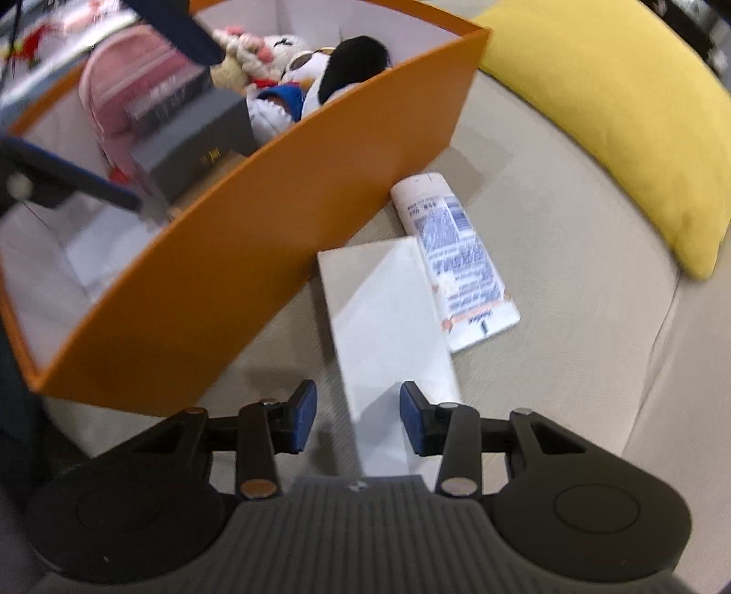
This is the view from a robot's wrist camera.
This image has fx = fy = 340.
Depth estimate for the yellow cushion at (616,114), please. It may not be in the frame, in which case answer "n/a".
25.2 cm.
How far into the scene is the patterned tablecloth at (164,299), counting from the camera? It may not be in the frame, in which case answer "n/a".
n/a
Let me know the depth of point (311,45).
24.2 cm.
